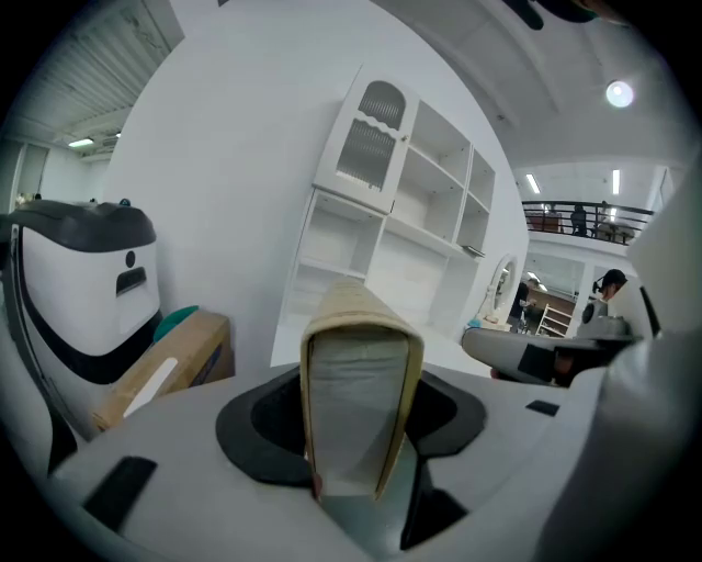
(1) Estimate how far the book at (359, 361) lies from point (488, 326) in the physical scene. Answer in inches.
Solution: Approximately 72.3 in.
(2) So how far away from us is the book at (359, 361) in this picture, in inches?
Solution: About 2.9 in.
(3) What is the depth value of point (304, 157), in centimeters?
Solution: 65.9 cm, roughly.
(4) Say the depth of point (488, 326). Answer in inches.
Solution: About 51.1 in from the camera.
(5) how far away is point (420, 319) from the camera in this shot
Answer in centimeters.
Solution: Maybe 110.0 cm.
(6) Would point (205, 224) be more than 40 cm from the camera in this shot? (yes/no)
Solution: Yes.
